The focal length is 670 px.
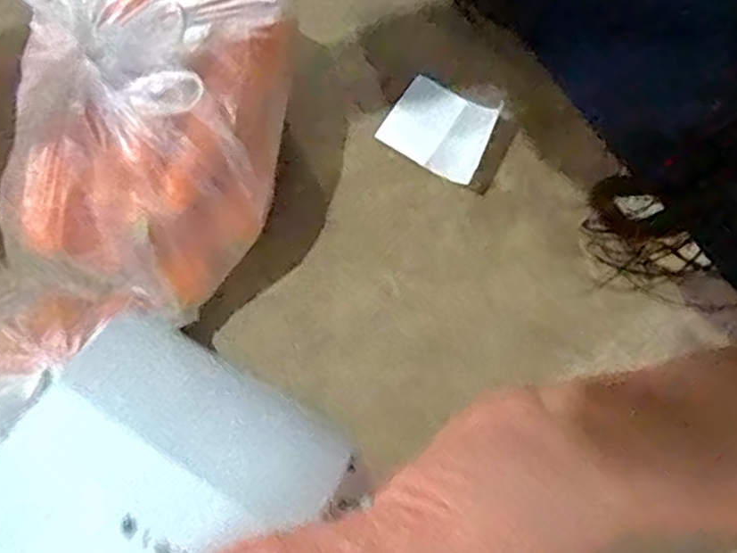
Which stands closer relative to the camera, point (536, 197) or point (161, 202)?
point (161, 202)

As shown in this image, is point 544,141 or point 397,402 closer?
point 397,402

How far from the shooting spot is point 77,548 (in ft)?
0.486

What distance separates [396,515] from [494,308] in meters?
0.384

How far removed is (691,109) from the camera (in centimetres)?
28.5

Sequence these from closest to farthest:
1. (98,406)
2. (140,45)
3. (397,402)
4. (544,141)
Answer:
1. (98,406)
2. (140,45)
3. (397,402)
4. (544,141)

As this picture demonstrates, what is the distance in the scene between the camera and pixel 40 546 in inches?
5.74

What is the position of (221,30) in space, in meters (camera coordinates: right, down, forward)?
(-0.104, -0.174, 0.477)

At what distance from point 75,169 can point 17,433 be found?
349 millimetres

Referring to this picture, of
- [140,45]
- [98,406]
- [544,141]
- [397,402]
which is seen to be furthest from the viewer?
[544,141]

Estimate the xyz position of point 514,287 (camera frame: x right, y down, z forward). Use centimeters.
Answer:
(11.4, 0.9, 52.8)

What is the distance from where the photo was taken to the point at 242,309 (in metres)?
0.535

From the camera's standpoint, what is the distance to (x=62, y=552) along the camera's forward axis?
0.147 meters

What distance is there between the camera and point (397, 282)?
0.540 meters

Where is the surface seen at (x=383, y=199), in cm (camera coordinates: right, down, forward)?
(1.3, -6.3, 55.6)

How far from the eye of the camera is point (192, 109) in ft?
1.483

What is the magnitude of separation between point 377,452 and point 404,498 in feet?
1.112

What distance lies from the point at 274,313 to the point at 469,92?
24.7 centimetres

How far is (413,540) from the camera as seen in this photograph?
5.85 inches

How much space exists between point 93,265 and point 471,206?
0.294 meters

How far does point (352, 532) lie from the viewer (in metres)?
0.152

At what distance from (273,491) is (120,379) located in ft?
0.152

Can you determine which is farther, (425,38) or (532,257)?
(425,38)
